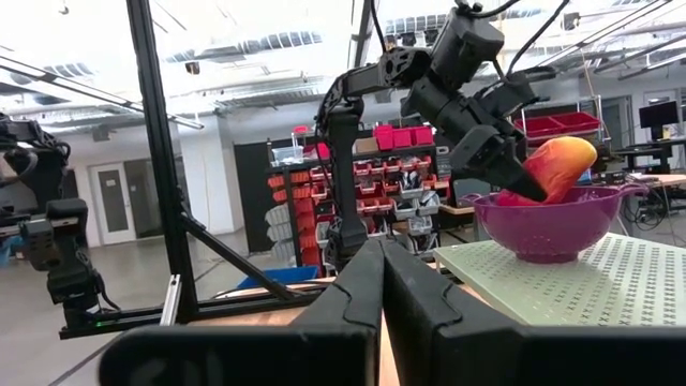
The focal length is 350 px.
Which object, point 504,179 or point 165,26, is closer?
point 504,179

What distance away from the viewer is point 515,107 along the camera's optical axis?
0.40 metres

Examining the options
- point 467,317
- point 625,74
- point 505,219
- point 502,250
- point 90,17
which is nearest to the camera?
point 467,317

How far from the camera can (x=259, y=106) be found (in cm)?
536.9

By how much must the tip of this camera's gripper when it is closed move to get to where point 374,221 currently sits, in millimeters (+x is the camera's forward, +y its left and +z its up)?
(2634, -220, -181)

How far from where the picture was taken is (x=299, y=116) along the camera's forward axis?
5388 mm

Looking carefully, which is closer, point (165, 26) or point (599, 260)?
point (599, 260)

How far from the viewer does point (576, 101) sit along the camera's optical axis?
16.701 feet

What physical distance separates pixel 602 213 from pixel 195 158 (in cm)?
565.0

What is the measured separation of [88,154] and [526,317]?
6.25m

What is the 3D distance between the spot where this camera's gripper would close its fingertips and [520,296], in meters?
0.27

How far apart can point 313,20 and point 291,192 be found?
2.04m

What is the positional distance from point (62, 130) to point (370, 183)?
16.405 ft

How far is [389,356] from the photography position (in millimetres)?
521

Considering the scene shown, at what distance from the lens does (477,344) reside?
0.04m

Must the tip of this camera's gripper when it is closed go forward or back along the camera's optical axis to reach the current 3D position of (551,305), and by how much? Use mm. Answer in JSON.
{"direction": "forward", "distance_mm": 183}

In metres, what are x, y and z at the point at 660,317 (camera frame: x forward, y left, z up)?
(0.251, -0.229, -0.088)

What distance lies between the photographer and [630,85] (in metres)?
5.02

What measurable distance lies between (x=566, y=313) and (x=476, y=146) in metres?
0.17

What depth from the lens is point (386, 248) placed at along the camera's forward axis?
10.0cm

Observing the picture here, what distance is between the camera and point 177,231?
749mm

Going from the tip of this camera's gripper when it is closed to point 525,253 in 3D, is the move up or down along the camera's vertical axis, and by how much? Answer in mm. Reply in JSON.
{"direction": "down", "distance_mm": 43}

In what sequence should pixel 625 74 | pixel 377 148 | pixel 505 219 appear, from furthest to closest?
pixel 625 74
pixel 377 148
pixel 505 219

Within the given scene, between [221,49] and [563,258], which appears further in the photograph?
[221,49]

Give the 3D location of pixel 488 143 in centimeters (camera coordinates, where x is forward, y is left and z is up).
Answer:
(36.1, -14.8, 5.5)

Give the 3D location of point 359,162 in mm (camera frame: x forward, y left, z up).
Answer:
(2734, -113, 261)

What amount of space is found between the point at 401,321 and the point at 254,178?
4.87 metres
